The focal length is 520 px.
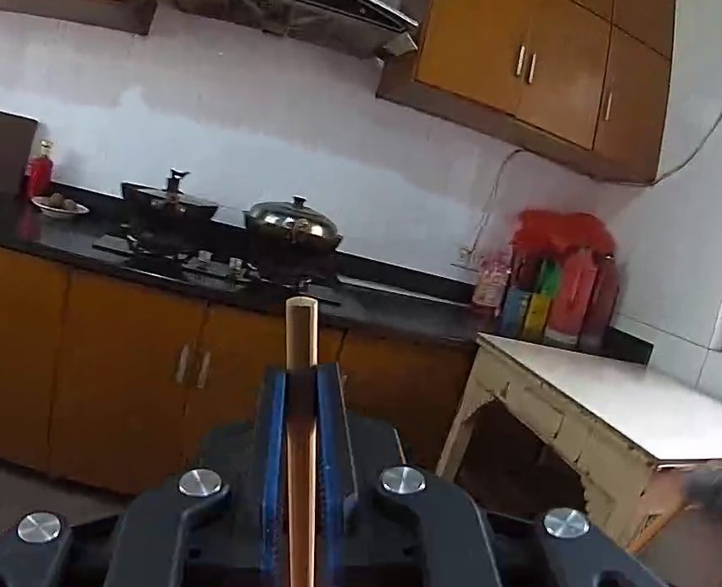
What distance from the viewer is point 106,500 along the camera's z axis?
1353 millimetres

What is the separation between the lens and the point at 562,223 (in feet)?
6.477

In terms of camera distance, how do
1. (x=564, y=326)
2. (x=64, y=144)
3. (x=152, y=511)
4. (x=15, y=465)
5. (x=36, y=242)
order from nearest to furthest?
(x=152, y=511), (x=36, y=242), (x=15, y=465), (x=64, y=144), (x=564, y=326)

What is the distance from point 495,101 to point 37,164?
1545 millimetres

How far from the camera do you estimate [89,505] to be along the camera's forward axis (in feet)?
4.263

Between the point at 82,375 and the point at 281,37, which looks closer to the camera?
the point at 82,375

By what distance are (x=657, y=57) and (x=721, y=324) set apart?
106.8 cm

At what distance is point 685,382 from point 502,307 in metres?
0.772

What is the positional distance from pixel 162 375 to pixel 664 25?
2256 mm

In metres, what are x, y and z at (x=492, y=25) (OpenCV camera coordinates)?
(0.449, -0.852, 1.509)

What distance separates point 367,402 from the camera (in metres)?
1.459

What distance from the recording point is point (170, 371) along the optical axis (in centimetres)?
129.9

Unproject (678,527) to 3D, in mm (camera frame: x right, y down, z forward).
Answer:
(1067, 787, 1381)

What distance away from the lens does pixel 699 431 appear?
955mm

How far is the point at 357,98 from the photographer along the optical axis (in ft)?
5.957

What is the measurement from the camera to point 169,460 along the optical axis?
136.2 centimetres

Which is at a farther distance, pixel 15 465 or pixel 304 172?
pixel 304 172

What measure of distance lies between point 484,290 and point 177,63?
1420 mm

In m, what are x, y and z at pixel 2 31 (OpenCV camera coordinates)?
(-1.308, -0.949, 1.415)

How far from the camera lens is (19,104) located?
1501mm

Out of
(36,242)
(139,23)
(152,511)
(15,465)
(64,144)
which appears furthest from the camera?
(64,144)

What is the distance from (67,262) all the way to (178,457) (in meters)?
0.618

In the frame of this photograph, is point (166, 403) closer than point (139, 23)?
Yes
